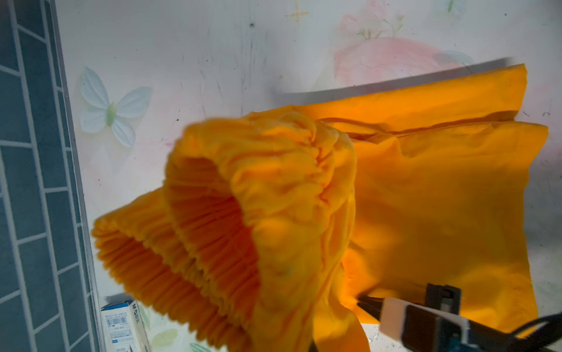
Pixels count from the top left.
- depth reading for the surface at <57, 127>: 31.8 centimetres.
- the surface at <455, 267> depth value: 24.6 centimetres.
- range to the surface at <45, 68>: 30.3 centimetres.
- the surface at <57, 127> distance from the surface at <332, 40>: 44.1 centimetres.
